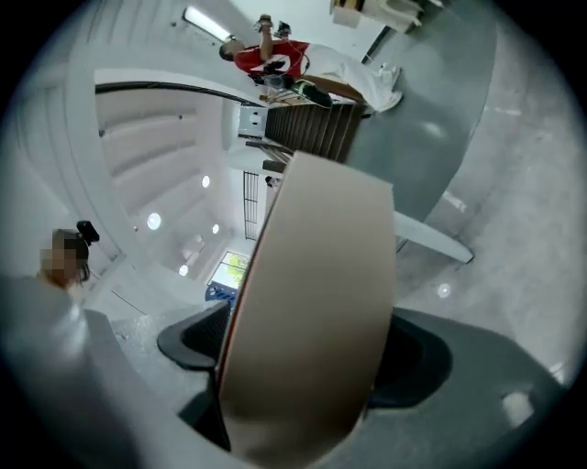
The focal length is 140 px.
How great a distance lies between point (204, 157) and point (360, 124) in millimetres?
7519

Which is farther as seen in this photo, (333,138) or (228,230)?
(228,230)

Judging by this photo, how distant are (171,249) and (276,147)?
6.594 meters

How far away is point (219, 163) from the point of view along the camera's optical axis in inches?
242.33

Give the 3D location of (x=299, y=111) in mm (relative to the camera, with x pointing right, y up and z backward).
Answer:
(97, 3053, -2709)

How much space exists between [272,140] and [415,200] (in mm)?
5197

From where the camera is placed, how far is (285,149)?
11.731ft

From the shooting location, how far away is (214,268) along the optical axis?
313.04 inches

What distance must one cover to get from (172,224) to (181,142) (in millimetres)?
3856

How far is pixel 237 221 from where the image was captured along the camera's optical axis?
8.509 m

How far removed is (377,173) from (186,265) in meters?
8.302

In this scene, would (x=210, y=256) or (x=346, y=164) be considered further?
(x=210, y=256)

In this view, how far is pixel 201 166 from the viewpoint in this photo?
20.135 ft

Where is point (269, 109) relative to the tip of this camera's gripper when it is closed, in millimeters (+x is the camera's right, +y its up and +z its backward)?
(-1020, 5000, -4137)

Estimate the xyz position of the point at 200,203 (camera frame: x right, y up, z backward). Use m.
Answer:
(-5.422, 1.833, -6.893)

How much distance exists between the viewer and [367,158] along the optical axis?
4.103 feet

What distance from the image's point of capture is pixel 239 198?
7400 mm

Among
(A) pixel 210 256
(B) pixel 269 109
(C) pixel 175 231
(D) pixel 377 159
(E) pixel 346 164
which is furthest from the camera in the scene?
(A) pixel 210 256

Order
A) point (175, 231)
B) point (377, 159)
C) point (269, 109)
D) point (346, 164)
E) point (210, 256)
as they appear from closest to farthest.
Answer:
1. point (377, 159)
2. point (346, 164)
3. point (269, 109)
4. point (175, 231)
5. point (210, 256)

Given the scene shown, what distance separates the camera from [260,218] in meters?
8.141

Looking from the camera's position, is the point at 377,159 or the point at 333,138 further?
the point at 333,138

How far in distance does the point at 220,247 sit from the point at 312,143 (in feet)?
27.971

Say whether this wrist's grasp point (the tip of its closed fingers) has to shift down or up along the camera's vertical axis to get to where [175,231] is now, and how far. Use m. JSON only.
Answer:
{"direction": "up", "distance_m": 0.278}

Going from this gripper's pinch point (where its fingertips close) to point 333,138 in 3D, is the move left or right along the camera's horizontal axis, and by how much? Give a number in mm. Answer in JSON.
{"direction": "right", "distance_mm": 664}

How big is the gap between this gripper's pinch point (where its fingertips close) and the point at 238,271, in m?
9.235

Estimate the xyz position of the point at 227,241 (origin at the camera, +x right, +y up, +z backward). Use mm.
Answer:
(-4820, -389, -9156)

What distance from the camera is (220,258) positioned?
8.450 metres
